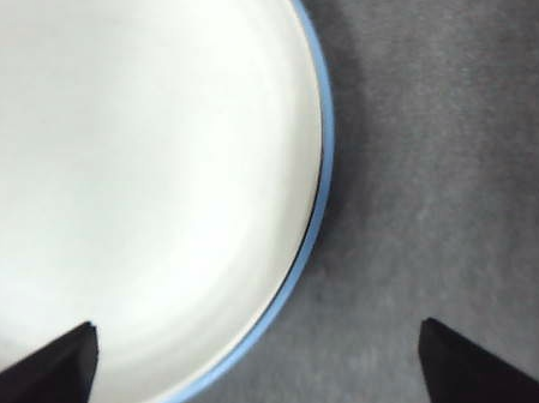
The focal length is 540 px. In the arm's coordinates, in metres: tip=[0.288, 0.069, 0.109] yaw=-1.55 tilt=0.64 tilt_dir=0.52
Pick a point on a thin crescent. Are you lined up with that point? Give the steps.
Thin crescent: at (329, 144)
Going straight down, the gripper lands at: (330, 326)
Gap right in the image ≈ 0.005 m
Gap up in the image ≈ 0.062 m
Image right, in the arm's axes = (cos(yaw), sin(yaw)) = (cos(-1.55), sin(-1.55)) = (0.021, -1.000)
Image up, in the arm's axes = (-sin(yaw), cos(yaw)) = (1.000, 0.021)
Move = gap right · image right + gap up · image up = 0.005 · (0.021, -1.000) + 0.062 · (1.000, 0.021) = (0.062, -0.004) m
Target = tip + move = (0.288, 0.069) + (0.062, -0.004) = (0.350, 0.065) m
Length of the move = √(0.062² + (-0.004)²) = 0.062 m
Lined up (within 0.02 m)? 0.062 ≥ 0.02, so no
